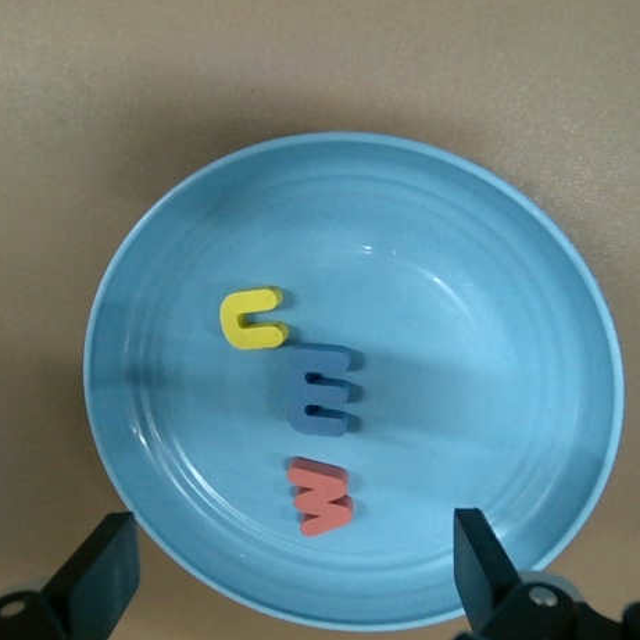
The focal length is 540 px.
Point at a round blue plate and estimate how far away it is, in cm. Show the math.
Location: (536, 306)
Endpoints: (127, 506), (577, 254)
Size in the image = sqrt((577 - 127)^2 + (506 - 254)^2) = 516 px
Real size: about 19.5 cm
Distance = focal length * real size / size in the image = 540 * 19.5 / 516 = 20.4 cm
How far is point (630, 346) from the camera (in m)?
0.200
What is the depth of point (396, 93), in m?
0.187
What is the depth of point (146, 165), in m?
0.205
